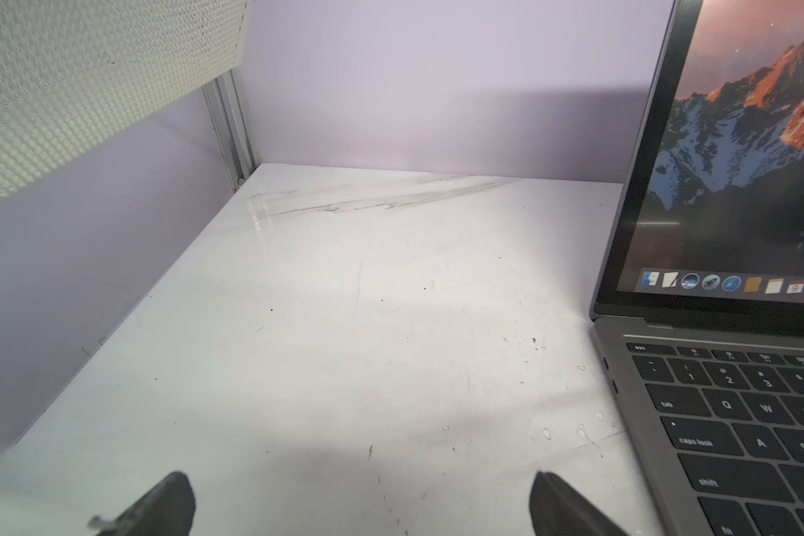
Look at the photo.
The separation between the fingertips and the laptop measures 25.8 cm.
